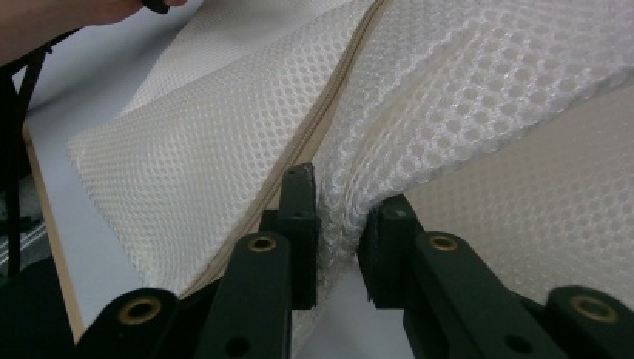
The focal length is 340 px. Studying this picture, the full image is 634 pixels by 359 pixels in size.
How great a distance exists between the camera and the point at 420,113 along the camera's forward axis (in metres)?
0.086

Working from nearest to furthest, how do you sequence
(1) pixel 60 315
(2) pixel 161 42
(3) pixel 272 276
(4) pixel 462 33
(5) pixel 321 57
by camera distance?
(3) pixel 272 276 < (4) pixel 462 33 < (5) pixel 321 57 < (1) pixel 60 315 < (2) pixel 161 42

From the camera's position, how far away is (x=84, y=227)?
249mm

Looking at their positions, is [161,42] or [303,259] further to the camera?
[161,42]

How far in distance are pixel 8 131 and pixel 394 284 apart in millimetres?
415

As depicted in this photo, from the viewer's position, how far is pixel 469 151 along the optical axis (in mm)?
82

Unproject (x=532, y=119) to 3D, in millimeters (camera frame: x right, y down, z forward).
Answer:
(50, -14, 77)

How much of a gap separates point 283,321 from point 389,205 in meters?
0.041

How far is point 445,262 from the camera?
0.065 metres

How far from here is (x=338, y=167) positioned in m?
0.092

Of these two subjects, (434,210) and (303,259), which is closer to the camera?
(303,259)

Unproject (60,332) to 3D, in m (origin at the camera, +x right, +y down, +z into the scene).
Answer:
(-0.192, 0.115, 0.248)

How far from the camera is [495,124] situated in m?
0.079

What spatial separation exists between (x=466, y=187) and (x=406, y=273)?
0.366 feet

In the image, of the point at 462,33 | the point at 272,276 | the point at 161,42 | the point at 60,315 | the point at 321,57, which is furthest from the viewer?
the point at 161,42

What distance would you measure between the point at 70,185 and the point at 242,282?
293 millimetres

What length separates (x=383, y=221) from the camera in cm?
7.6

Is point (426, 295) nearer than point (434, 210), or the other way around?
point (426, 295)

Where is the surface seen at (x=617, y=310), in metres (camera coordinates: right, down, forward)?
(0.051, 0.022, 0.056)

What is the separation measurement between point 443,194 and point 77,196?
0.908 feet

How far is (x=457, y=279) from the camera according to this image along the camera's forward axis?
2.38 inches

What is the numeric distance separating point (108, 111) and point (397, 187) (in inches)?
13.11

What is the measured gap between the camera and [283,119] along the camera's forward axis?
0.162 m
